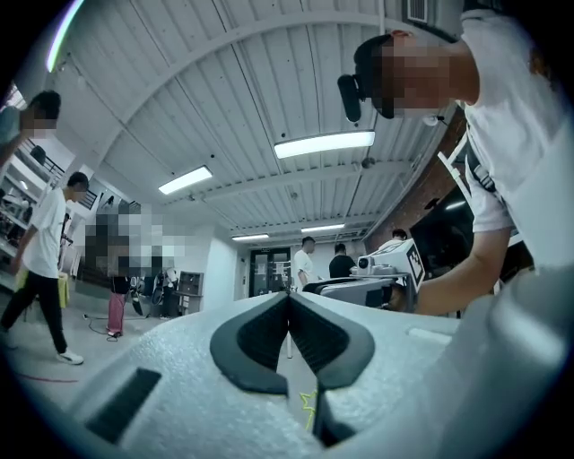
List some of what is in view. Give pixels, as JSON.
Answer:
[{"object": "star stick", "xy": [306, 405]}]

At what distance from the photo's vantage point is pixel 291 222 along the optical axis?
4.31 m

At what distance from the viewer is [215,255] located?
150.72 inches

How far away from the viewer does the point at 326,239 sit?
4.55 meters

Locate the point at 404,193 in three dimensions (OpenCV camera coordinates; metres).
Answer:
(2.501, -0.739, 2.299)

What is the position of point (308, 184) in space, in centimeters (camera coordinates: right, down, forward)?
(44.2, -92.4, 276.1)

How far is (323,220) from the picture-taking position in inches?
163.15

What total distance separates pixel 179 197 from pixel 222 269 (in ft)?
8.16

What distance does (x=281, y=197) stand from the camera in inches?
124.08

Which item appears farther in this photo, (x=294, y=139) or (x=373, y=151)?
(x=373, y=151)

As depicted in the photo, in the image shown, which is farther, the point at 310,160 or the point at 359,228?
the point at 359,228

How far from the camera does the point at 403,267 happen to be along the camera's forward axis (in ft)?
0.47

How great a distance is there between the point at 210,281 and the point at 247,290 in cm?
126.9

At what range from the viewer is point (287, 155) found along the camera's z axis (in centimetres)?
161.8

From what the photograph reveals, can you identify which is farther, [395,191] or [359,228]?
[359,228]

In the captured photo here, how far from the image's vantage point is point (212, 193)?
2.69 meters

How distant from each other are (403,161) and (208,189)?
13.415ft

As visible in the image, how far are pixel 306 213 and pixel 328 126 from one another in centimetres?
246.8
